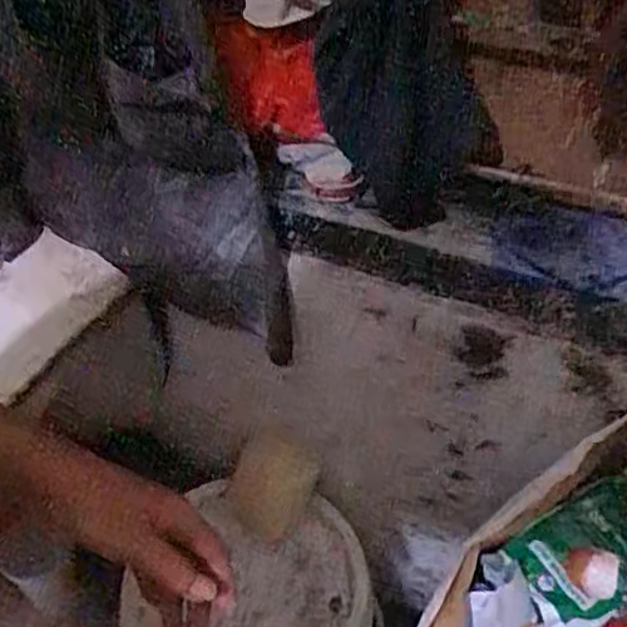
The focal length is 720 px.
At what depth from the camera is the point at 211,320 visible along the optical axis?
0.829 metres

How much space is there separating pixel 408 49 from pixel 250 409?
0.482 metres

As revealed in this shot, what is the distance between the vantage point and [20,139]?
734mm

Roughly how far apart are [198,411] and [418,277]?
0.335m

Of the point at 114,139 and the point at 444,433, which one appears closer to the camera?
the point at 114,139

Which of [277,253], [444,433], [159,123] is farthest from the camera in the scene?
[444,433]

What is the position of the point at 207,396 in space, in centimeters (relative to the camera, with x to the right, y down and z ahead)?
(-13.0, 10.2, 88.2)

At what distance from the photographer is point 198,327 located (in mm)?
834

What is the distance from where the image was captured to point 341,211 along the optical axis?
28.59 inches

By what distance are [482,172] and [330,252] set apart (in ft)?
0.560

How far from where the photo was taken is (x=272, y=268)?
781mm

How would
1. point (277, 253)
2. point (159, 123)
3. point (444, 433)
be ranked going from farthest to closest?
point (444, 433) > point (277, 253) > point (159, 123)

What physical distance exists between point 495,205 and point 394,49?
195mm

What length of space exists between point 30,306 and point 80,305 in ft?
0.190

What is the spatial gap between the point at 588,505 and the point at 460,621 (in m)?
0.178

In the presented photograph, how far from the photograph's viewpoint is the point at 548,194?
2.262 feet

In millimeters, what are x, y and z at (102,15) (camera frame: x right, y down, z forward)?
(-184, -260, 632)

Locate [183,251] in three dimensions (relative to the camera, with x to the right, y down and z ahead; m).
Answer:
(-0.141, -0.067, 0.784)

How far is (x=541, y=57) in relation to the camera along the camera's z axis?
504 mm

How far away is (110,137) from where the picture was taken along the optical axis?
27.84 inches

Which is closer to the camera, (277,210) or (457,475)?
(277,210)

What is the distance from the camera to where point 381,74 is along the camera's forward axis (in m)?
0.668

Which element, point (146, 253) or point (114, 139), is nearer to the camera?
point (114, 139)
